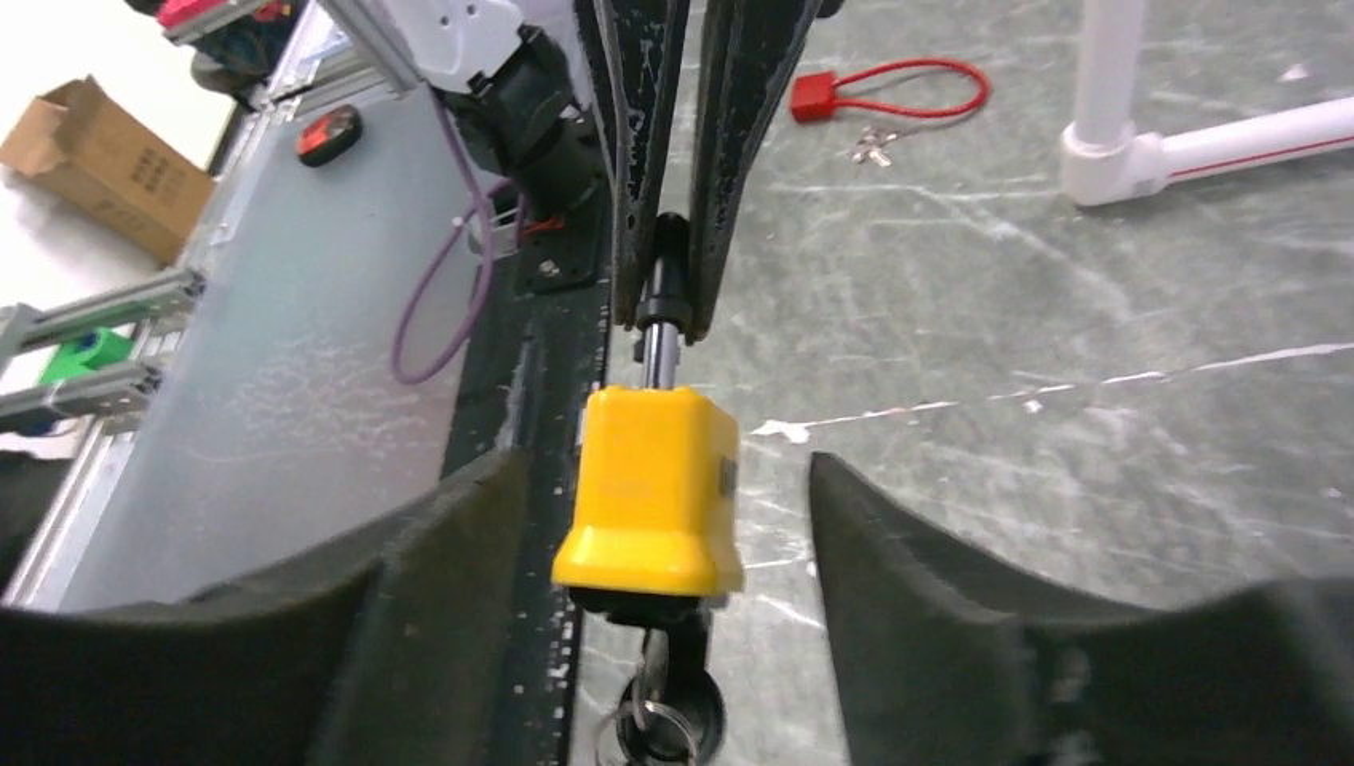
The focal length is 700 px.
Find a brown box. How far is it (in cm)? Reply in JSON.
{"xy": [82, 150], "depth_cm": 213.7}
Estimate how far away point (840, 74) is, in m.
0.540
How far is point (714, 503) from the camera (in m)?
0.121
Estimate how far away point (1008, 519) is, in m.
0.340
